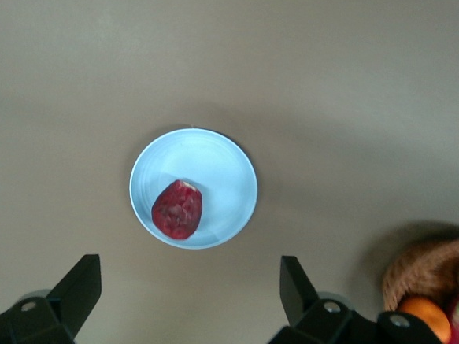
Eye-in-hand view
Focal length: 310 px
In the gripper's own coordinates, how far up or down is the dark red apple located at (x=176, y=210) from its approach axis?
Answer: 0.038m down
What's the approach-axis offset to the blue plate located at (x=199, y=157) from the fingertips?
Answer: 0.327m
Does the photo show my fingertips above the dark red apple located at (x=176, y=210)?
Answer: No
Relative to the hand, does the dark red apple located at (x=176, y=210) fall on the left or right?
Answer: Left
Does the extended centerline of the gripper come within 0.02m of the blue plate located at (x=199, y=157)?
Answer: No
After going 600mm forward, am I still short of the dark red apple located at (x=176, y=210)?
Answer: No
